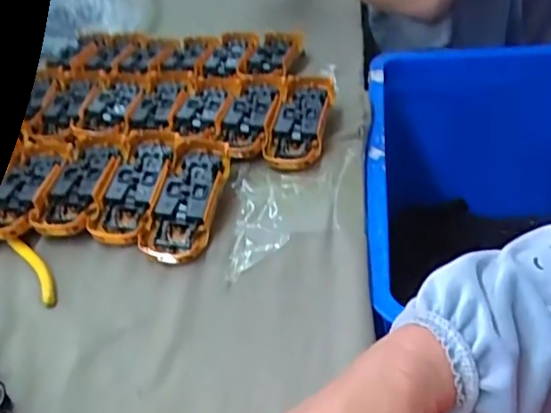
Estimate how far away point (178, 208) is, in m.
0.520
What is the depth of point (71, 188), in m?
0.552
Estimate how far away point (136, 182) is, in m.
0.543
